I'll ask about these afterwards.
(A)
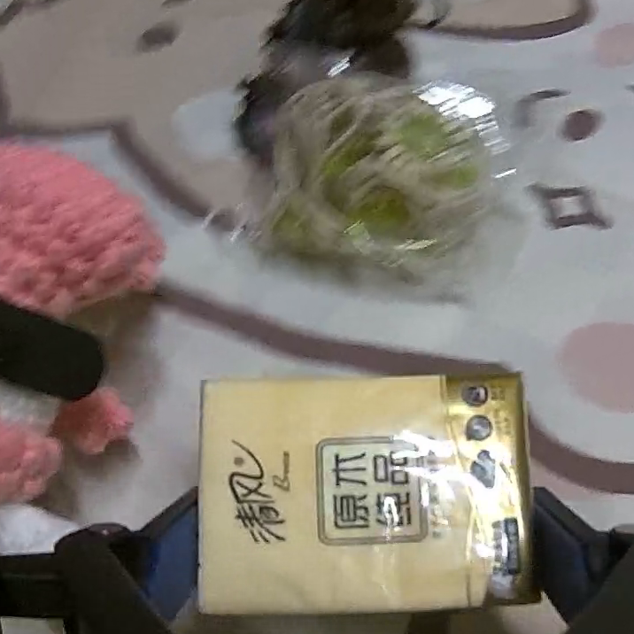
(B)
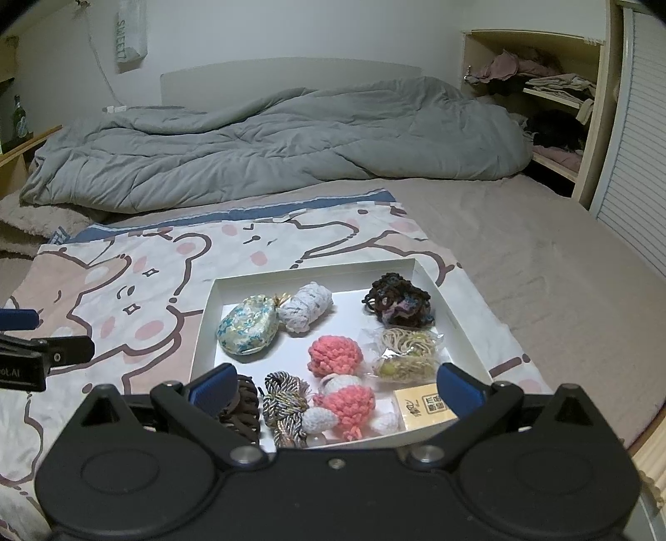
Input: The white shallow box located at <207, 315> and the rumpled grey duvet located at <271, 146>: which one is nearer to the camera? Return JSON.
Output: {"result": "white shallow box"}
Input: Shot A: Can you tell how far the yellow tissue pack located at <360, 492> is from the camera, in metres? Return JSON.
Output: {"result_m": 0.120}
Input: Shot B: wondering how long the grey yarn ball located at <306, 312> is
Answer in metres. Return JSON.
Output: {"result_m": 0.079}
